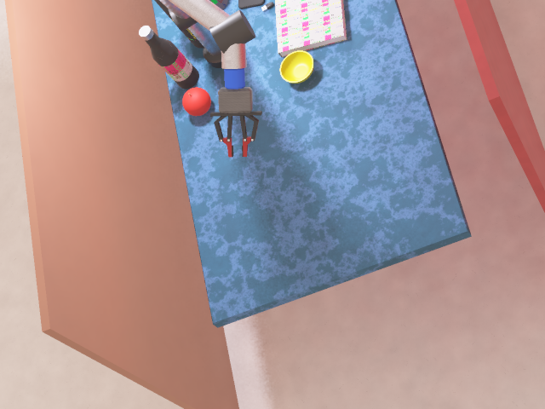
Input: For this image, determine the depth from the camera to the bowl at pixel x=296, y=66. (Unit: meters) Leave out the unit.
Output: 2.84
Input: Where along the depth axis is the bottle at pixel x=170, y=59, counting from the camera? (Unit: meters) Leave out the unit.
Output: 2.83
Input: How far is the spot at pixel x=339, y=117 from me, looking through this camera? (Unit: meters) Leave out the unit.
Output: 2.74
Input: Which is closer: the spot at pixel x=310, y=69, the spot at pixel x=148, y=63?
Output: spot at pixel x=310, y=69
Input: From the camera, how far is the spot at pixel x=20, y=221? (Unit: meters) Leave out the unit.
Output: 3.96
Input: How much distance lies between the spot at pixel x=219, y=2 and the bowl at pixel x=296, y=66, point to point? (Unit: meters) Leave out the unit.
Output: 0.29
